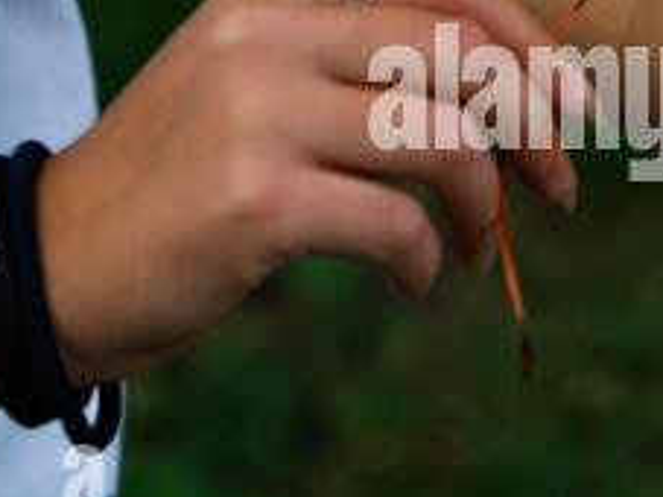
**What length does the black bracelet at (42, 317) have in cm?**
About 6.6 centimetres.

**Roughly how far is the black bracelet at (42, 317) from the fitness tracker band at (10, 296) in the actual scene in cm?**
About 0.9 centimetres.

